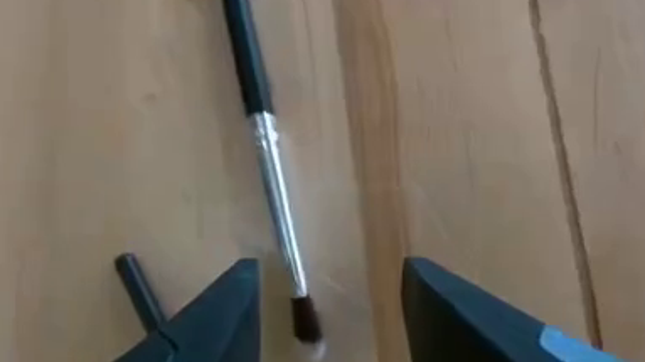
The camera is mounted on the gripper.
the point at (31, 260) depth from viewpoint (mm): 118
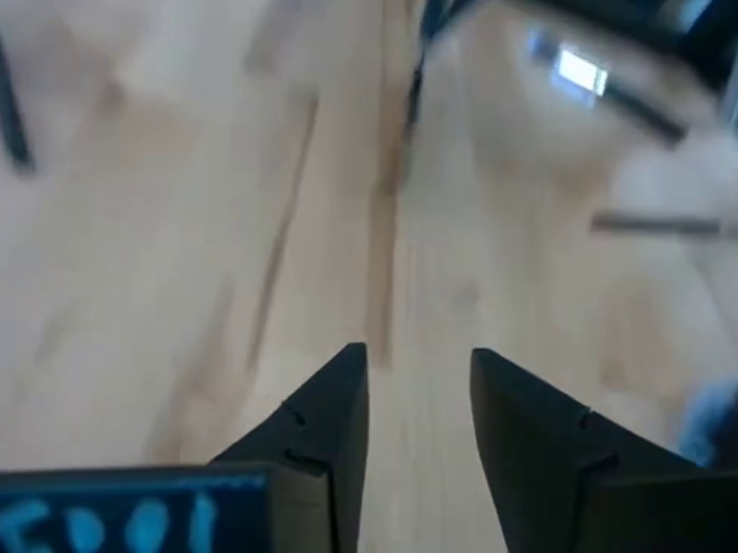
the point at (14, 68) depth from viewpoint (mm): 200
